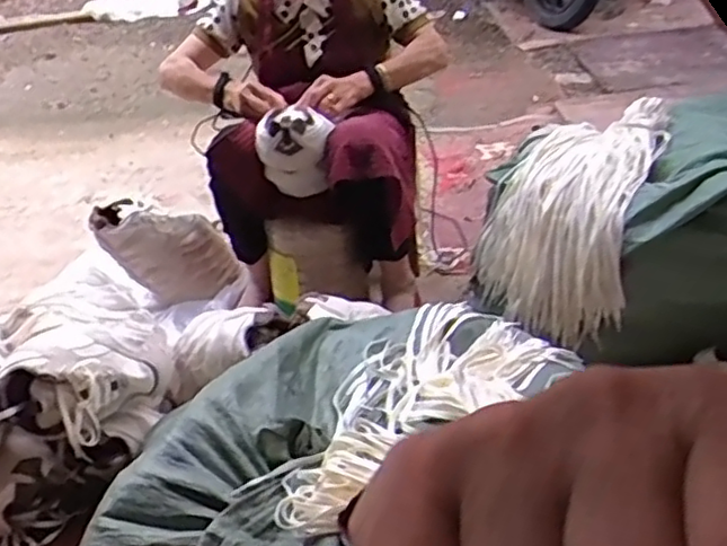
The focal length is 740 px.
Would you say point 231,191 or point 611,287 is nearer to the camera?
point 611,287

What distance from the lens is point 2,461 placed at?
105.8 centimetres

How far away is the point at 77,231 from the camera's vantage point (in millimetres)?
2074

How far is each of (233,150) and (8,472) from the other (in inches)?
26.15

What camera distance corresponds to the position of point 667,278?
1259mm

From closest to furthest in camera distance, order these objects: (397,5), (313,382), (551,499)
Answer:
(551,499) < (313,382) < (397,5)

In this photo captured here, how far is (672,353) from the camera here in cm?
135.3

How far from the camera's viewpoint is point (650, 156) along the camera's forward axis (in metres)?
1.398

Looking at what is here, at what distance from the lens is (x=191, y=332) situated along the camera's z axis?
1323 millimetres

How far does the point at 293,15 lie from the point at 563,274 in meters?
0.874

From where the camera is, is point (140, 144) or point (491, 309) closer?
point (491, 309)

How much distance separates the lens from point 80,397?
1.056 metres

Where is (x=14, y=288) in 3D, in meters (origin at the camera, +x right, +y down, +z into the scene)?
(-0.903, 0.039, 1.912)

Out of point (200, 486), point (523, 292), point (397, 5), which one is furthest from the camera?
point (397, 5)

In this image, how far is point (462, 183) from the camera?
2.335m

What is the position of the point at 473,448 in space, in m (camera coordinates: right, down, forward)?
(0.020, 0.031, 0.131)

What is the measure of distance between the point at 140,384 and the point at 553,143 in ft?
2.923

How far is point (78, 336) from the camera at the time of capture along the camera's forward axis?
117.8cm

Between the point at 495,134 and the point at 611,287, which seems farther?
the point at 495,134

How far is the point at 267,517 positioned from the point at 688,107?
4.213 feet

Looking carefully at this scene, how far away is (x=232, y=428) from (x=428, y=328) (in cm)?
30.6

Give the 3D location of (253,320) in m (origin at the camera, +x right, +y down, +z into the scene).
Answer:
(-0.185, 0.080, 1.241)

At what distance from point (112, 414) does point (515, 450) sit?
1092 millimetres
